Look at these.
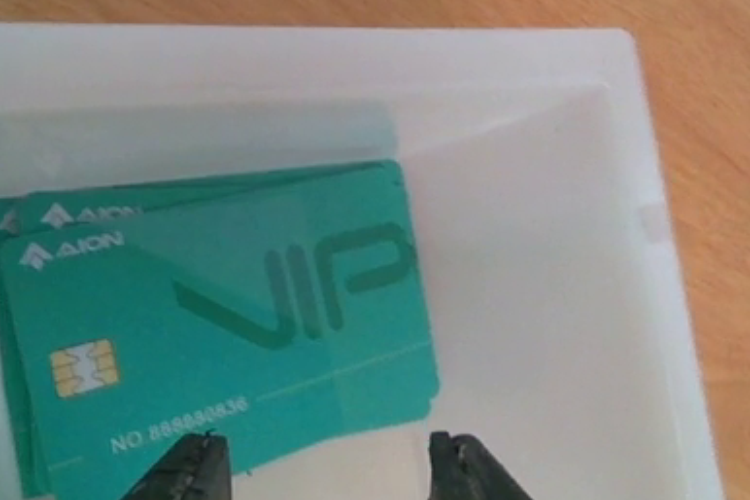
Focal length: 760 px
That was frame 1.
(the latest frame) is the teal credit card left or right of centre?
left
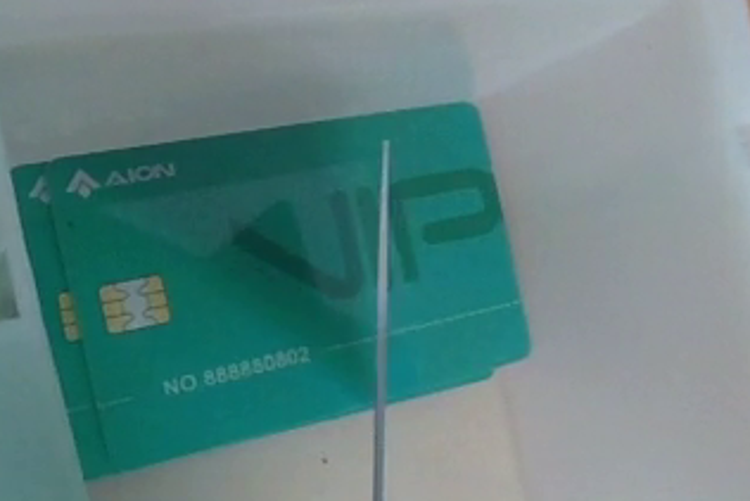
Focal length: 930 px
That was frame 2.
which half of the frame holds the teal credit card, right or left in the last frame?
left
